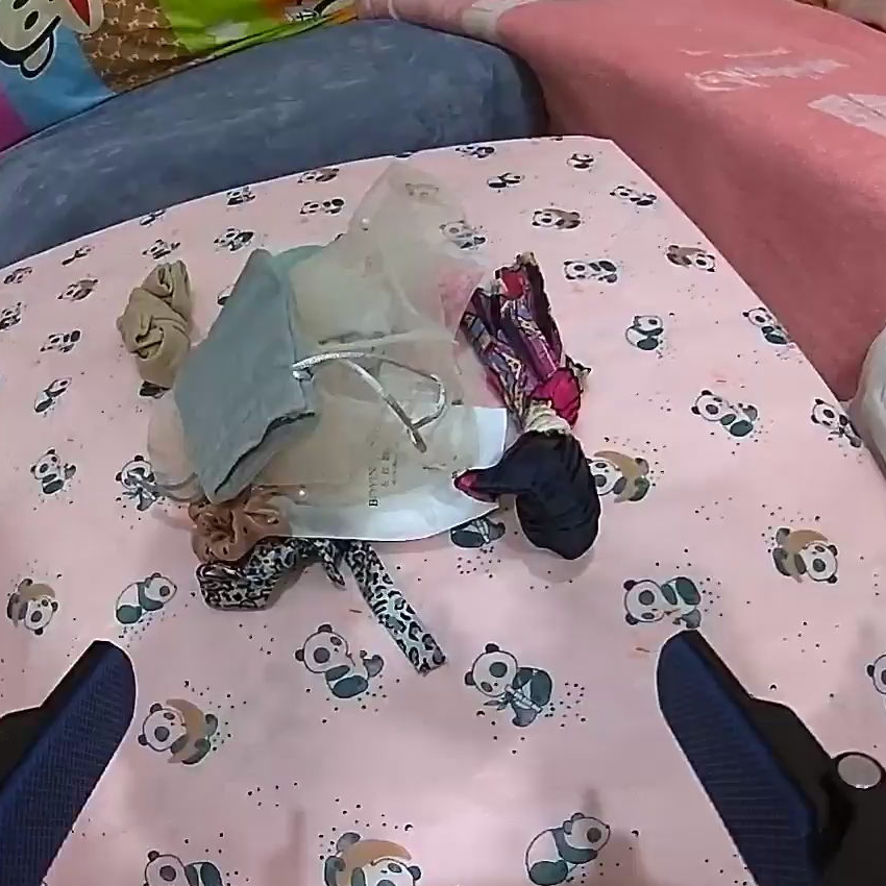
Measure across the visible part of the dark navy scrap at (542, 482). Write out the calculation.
Actual size ≈ 4.9 cm
Edges: (505, 453), (599, 526)
Size in pixels = √((599 − 505)² + (526 − 453)²) = 119 px
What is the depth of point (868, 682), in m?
0.208
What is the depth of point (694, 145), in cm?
53.9
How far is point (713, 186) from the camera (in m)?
0.545
